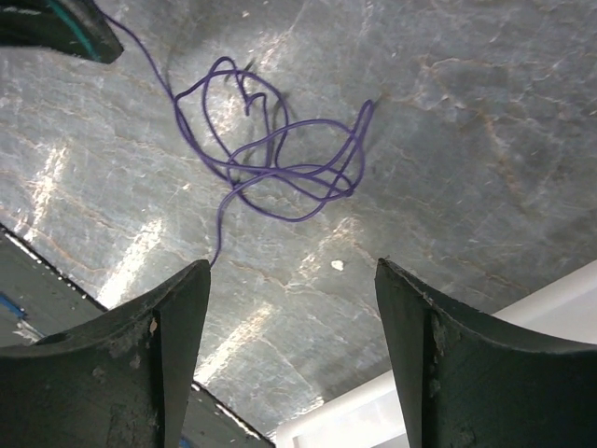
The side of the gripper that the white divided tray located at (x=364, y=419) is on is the right.
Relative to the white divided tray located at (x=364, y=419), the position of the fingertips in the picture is higher.
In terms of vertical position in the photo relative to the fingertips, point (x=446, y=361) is further down.
